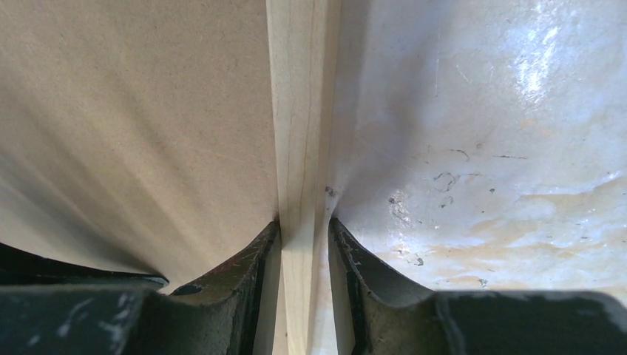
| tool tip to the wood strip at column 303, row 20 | 0.088 m |
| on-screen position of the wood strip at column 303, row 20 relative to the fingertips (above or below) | above |
